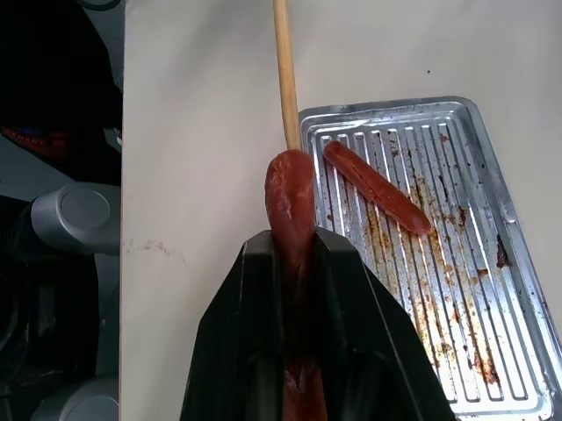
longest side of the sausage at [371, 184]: 90 mm
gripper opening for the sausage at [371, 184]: 18 mm
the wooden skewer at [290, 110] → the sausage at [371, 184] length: 138 mm
